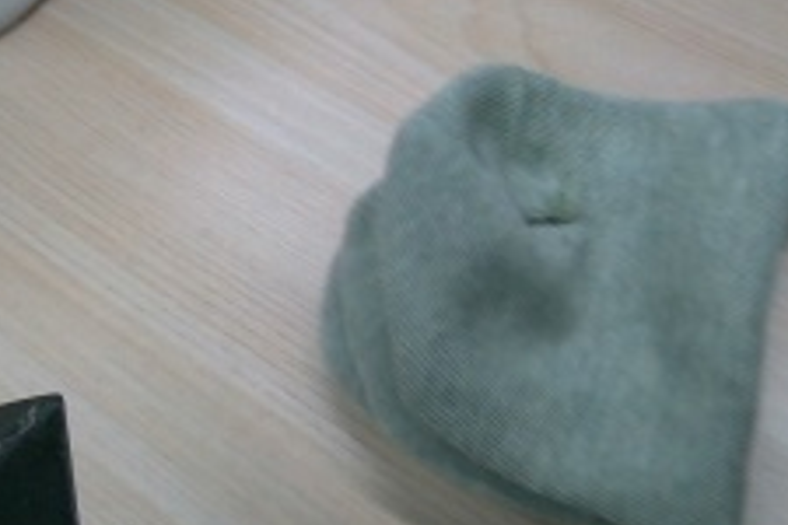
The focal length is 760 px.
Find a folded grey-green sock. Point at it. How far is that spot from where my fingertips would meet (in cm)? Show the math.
Where the fingertips would meet: pixel (437, 418), depth ≈ 11.2 cm
Folded grey-green sock: pixel (583, 337), depth ≈ 13.5 cm
Forward = object depth − fingertip depth = 13.5 − 11.2 = 2.3 cm
Right of the fingertips ≈ 2.8 cm
Down from the fingertips ≈ -1.3 cm
Distance = √(forward² + right² + down²) = √(2.3² + 2.8² + (-1.3)²) = 3.8 cm
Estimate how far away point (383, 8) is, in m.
0.192
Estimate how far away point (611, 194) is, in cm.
14.2
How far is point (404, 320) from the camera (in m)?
0.124
